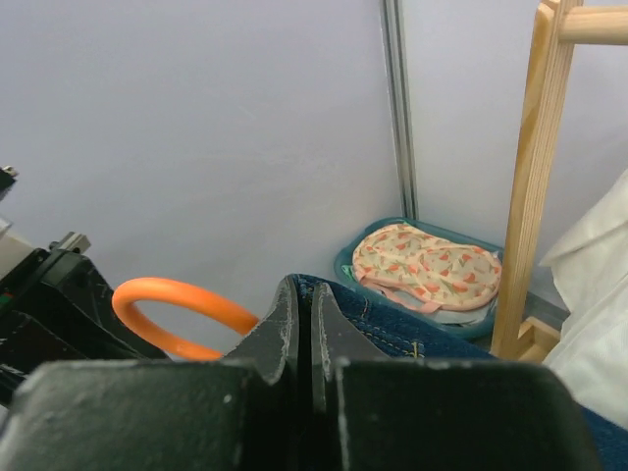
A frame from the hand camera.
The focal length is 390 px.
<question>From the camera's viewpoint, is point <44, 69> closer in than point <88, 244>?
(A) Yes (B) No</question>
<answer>B</answer>
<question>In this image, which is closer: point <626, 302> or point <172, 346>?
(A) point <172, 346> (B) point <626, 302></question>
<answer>A</answer>
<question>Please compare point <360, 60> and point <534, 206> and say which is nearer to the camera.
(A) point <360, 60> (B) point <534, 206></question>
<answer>B</answer>
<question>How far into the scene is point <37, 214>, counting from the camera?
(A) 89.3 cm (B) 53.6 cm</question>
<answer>B</answer>
